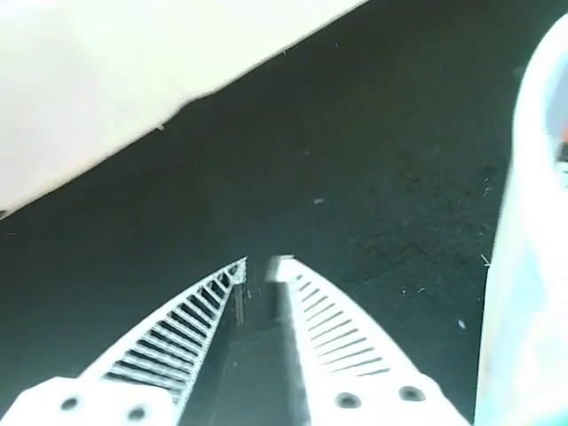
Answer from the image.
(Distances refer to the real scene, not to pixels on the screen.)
As the crow flies, point <396, 412> to point <22, 203> is 692 millimeters.
In the comparison between point <88, 195> and point <7, 395>, the closer to the camera is point <7, 395>.
Point <22, 203> has a depth from the camera of 618 millimeters.
Point <95, 129> sits 547 millimeters from the camera.
Checking point <296, 55> against point <396, 412>, the farther from the camera turns out to be point <296, 55>.
The scene depth at point <359, 146> is 420 millimeters.
